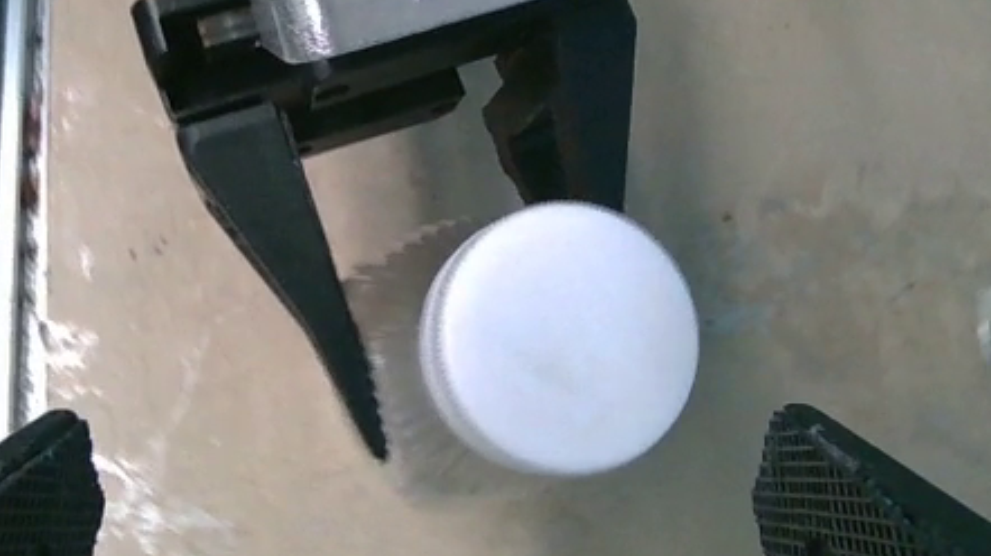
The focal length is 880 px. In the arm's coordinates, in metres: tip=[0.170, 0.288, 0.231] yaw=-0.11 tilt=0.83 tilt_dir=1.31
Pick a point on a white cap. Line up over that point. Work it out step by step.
White cap: at (559, 317)
Where the gripper would land: (326, 459)
Error right in the picture ≈ 0.023 m
Error up in the picture ≈ 0.019 m
Picture right, in the arm's axes = (cos(yaw), sin(yaw)) = (cos(-0.11), sin(-0.11)) = (0.994, -0.110)
Picture up, in the arm's axes = (-sin(yaw), cos(yaw)) = (0.110, 0.994)
Move = error right · picture right + error up · picture up = 0.023 · (0.994, -0.110) + 0.019 · (0.110, 0.994) = (0.025, 0.016) m
New position = tip + move = (0.170, 0.288) + (0.025, 0.016) = (0.195, 0.304) m
Length of the move = √(0.025² + 0.016²) = 0.030 m
Lined up before moving (within 0.02 m)? 0.030 ≥ 0.02, so no
